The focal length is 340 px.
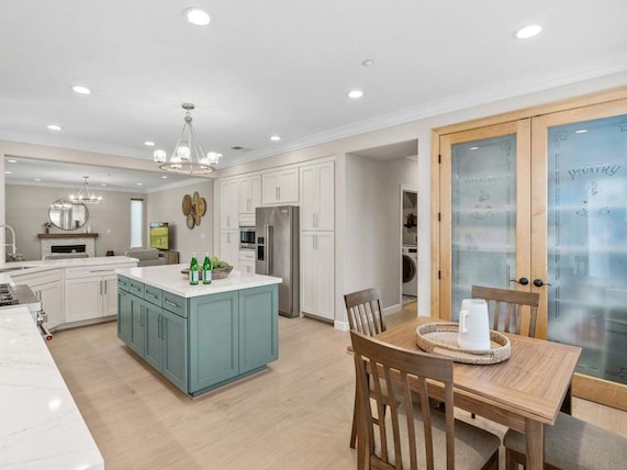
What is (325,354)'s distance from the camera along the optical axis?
3670 mm

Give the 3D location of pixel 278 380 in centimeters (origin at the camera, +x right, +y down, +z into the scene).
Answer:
(-32, 130, 302)

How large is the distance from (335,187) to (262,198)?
1.54 meters

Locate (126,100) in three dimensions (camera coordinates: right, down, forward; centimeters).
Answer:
(-189, -136, 334)

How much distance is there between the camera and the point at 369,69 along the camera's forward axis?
283 centimetres

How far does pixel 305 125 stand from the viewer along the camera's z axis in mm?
4320

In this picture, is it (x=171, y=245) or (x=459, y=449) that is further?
(x=171, y=245)

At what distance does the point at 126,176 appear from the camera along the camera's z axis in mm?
7914

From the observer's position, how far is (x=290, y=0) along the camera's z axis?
6.41 feet

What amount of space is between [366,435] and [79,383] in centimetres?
270

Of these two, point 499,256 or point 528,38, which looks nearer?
point 528,38

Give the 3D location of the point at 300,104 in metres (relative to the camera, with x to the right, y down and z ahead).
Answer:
(-0.15, -1.38, 3.59)

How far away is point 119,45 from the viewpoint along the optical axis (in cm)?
235

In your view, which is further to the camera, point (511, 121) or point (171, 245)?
point (171, 245)

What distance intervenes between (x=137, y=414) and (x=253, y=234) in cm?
358

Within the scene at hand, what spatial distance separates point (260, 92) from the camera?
325cm

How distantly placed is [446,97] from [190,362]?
3361 millimetres

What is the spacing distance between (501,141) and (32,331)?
368 centimetres

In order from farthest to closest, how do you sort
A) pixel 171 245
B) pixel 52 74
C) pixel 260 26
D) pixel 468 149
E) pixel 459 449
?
pixel 171 245
pixel 468 149
pixel 52 74
pixel 260 26
pixel 459 449

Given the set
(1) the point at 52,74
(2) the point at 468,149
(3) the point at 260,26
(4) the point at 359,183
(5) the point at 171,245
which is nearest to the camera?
(3) the point at 260,26

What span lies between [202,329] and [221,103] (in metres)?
2.30

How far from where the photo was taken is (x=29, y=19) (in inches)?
79.9

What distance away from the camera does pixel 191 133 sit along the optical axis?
4523 millimetres
